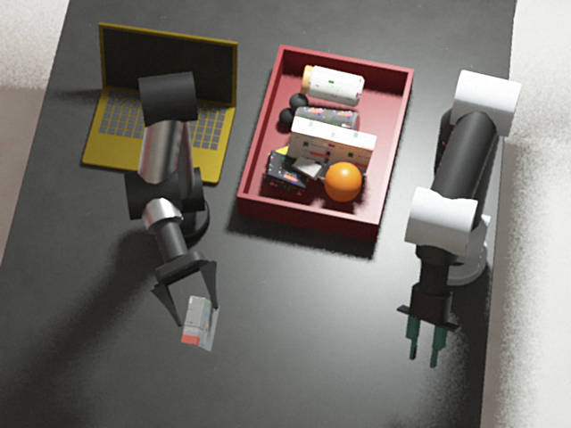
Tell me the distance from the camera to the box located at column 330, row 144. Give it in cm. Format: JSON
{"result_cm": 334}

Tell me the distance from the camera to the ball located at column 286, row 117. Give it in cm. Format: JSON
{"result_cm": 347}

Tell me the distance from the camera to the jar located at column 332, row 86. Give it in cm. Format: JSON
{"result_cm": 342}

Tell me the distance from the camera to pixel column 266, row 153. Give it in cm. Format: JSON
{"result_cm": 347}

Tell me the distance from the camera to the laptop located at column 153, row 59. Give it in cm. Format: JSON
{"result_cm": 346}

